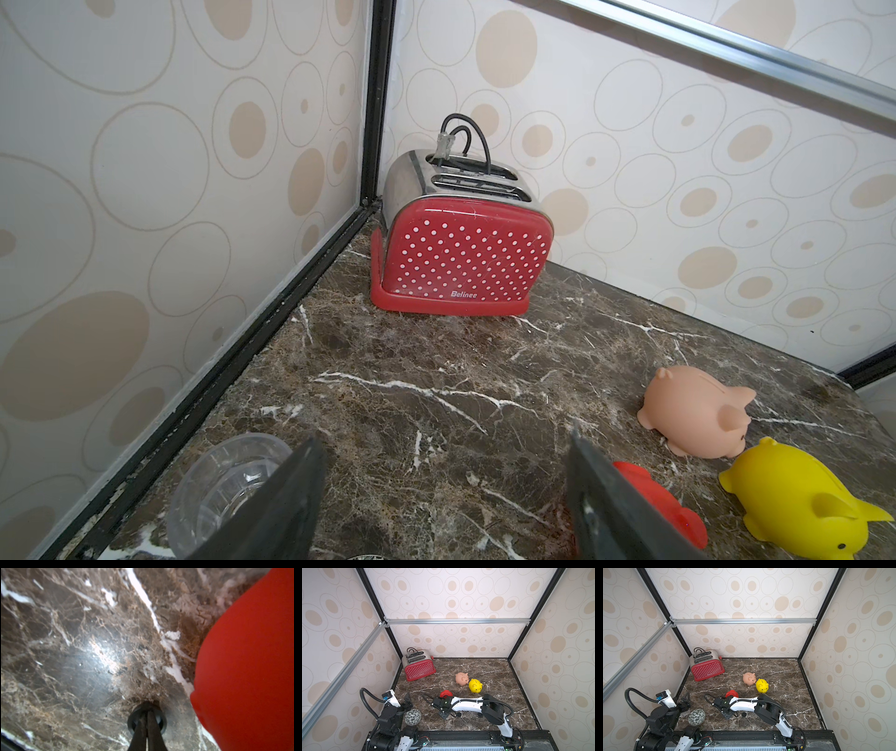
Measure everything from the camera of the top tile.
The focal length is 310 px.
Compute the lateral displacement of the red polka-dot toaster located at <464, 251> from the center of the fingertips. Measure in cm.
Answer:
3.0 centimetres right
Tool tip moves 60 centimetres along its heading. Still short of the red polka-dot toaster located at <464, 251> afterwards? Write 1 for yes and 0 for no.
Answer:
0
